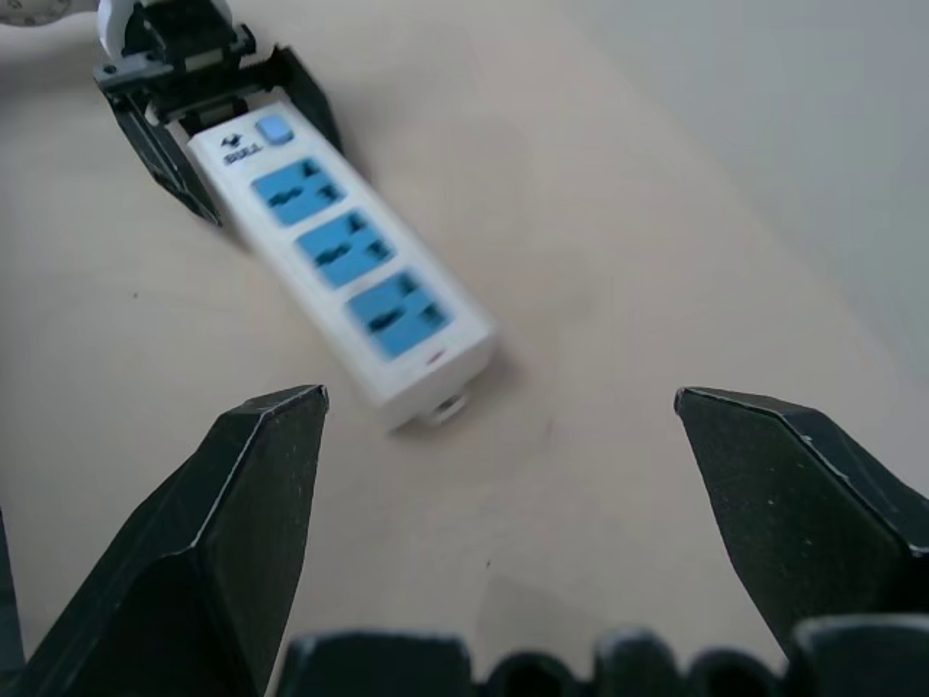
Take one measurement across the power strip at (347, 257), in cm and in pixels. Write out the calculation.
True span ≈ 5.9 cm
Endpoints: (295, 297), (398, 219)
Span in the image = √((398 - 295)² + (297 - 219)²) = 129 px
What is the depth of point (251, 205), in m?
0.26
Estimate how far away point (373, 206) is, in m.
0.26
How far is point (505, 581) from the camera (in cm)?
21.5
